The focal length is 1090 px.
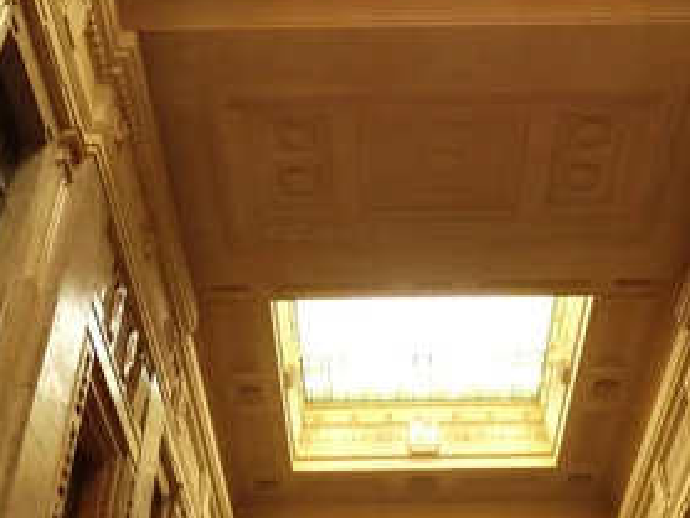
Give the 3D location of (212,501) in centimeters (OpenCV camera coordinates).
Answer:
(-163, 299, 1335)

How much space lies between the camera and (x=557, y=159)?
32.5ft

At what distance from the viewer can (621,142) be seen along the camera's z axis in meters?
9.74

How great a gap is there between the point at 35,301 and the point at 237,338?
5881 millimetres

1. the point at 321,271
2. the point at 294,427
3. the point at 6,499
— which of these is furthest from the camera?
the point at 294,427

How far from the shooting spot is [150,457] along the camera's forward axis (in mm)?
9533

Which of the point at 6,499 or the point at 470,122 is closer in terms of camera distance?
the point at 6,499

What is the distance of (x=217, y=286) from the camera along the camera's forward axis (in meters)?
11.2

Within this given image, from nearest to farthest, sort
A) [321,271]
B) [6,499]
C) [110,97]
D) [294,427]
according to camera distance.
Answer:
[6,499] → [110,97] → [321,271] → [294,427]

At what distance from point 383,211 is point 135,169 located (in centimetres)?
252

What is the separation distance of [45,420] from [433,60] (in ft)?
14.3

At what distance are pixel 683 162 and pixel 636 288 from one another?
5.95 ft

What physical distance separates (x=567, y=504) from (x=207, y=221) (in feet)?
24.4

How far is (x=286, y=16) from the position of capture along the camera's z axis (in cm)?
869

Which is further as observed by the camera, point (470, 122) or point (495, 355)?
point (495, 355)

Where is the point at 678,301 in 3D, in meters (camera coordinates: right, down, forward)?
(3.43, 0.43, 11.05)

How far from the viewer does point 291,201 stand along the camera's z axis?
1041 cm

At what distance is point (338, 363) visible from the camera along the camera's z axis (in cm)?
1471

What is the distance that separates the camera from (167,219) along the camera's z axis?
32.9 ft

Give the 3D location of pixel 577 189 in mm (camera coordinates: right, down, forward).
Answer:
(2198, -657, 10238)

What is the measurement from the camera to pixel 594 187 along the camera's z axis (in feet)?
33.5

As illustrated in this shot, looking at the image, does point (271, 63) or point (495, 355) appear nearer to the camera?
point (271, 63)

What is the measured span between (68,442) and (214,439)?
6090mm
